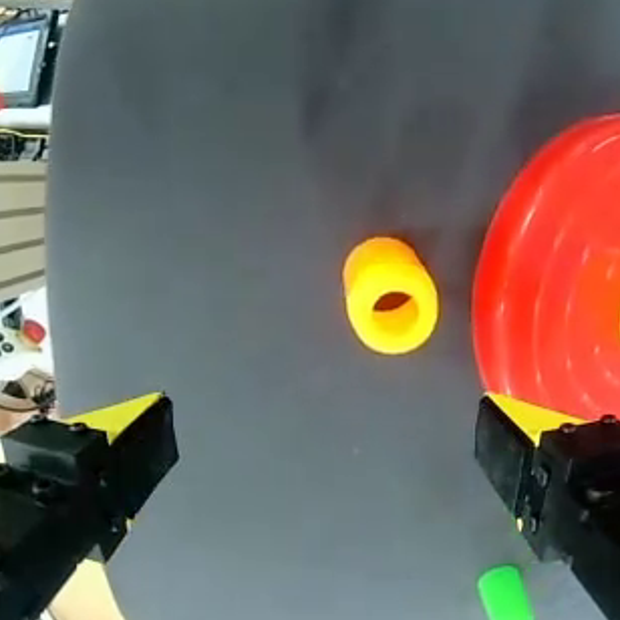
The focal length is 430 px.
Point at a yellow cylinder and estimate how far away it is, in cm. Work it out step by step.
Position in the image: (399, 274)
Edges: (347, 301), (435, 290)
Apparent size = sqrt((435 - 347)**2 + (301 - 290)**2) = 89 px
Physical size ~ 2.6 cm
Distance = focal length * physical size / apparent size = 430 * 2.6 / 89 = 12.6 cm
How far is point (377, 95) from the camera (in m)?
0.16
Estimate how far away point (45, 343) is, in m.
0.36
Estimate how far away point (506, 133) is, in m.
0.16
